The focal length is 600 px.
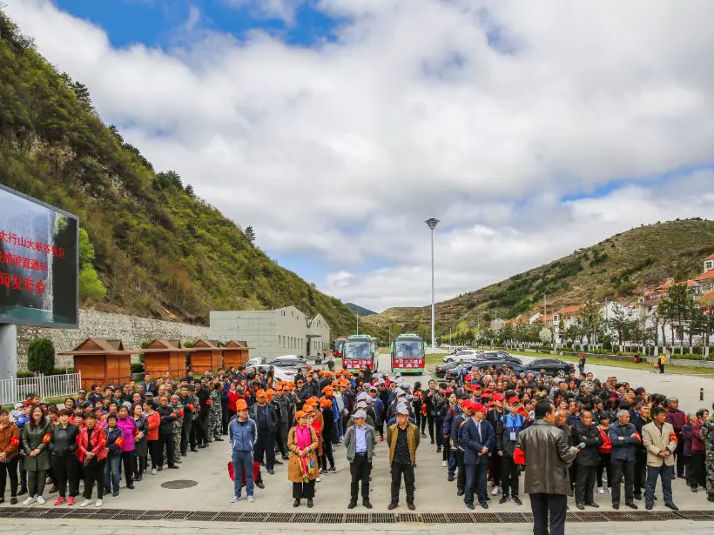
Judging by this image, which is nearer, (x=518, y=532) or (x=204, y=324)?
(x=518, y=532)

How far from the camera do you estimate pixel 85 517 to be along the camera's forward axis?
967cm

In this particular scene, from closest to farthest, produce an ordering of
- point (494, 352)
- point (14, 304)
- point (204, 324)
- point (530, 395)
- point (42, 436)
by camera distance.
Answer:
point (42, 436), point (530, 395), point (14, 304), point (494, 352), point (204, 324)

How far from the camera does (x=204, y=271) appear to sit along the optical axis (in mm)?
76649

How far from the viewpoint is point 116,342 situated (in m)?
27.2

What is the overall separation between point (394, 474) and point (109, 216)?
5554cm

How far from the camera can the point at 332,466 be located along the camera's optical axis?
13.5 m

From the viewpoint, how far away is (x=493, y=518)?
9526mm

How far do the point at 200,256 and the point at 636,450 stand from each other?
240 ft

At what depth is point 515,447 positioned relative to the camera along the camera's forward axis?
10.2m

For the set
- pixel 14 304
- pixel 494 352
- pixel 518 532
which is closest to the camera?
pixel 518 532

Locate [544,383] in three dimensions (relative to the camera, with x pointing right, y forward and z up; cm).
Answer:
(545, 1744, -336)

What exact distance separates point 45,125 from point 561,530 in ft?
191

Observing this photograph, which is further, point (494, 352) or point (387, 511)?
point (494, 352)

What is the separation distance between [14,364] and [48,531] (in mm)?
14096

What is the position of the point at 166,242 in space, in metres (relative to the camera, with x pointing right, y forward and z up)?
(-21.94, 68.75, 2.91)

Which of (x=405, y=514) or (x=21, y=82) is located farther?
(x=21, y=82)

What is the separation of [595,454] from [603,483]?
2519mm

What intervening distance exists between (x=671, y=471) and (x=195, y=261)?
232 ft

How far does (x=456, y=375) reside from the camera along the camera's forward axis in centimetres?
3645

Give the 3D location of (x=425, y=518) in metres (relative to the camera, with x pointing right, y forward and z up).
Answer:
(1.09, 9.58, -4.01)

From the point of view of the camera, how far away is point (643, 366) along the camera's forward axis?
50315mm

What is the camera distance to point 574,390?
1634 cm
